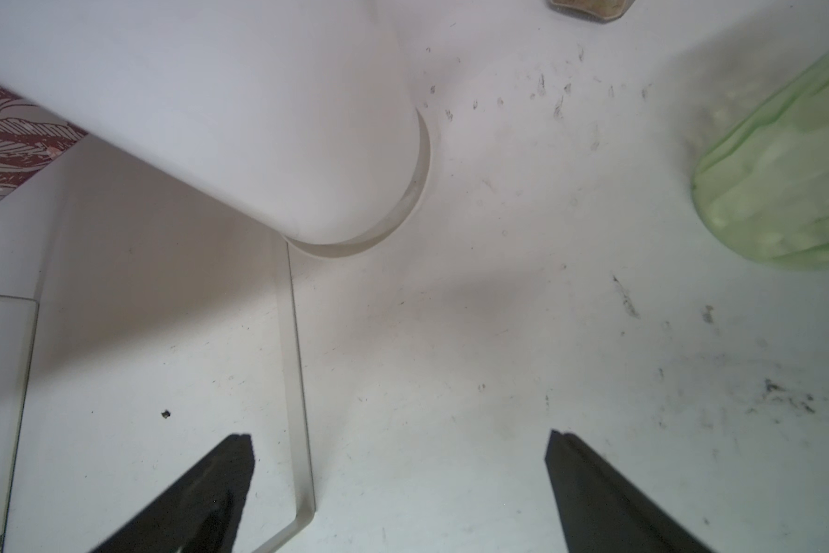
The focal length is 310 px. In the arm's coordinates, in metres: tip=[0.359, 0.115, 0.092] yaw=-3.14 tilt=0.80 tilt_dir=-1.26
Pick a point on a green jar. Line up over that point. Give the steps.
Green jar: at (767, 183)
Spot straight below the gripper: (446, 414)
Gap right in the picture ≈ 0.137 m
Gap up in the picture ≈ 0.089 m
Picture right, in the arm's axes = (cos(yaw), sin(yaw)) = (cos(-3.14), sin(-3.14)) = (-1.000, -0.002)
Picture up, in the arm's axes = (-sin(yaw), cos(yaw)) = (0.002, -1.000)
Move = gap right × picture right + gap up × picture up = 0.137 × (-1.000, -0.002) + 0.089 × (0.002, -1.000) = (-0.137, -0.089) m
Target = tip + move = (0.359, 0.115) + (-0.137, -0.089) = (0.222, 0.026) m
Length of the move = √((-0.137)² + (-0.089)²) = 0.163 m
Lined up already (within 0.02 m)? 0.163 ≥ 0.02, so no
